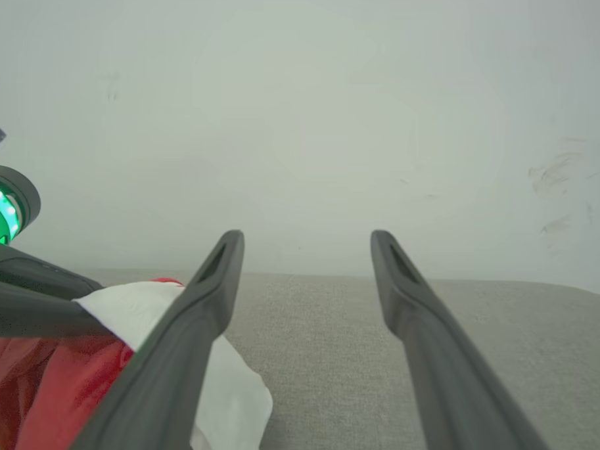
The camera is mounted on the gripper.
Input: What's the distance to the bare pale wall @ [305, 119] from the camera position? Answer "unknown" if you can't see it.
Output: 522 mm
